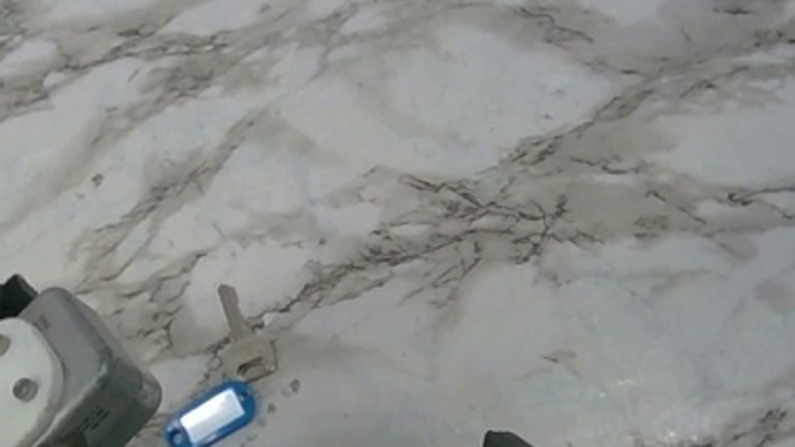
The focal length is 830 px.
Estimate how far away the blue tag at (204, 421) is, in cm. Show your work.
Actual size ≈ 4.9 cm
Endpoints: (168, 443), (253, 393)
Size in the image = √((253 - 168)² + (443 - 393)²) = 99 px
Depth = focal length · actual size / size in the image = 830 · 4.9 / 99 = 41.1 cm
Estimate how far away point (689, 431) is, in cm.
33.5
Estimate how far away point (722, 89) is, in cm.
36.8
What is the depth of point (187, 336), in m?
0.41
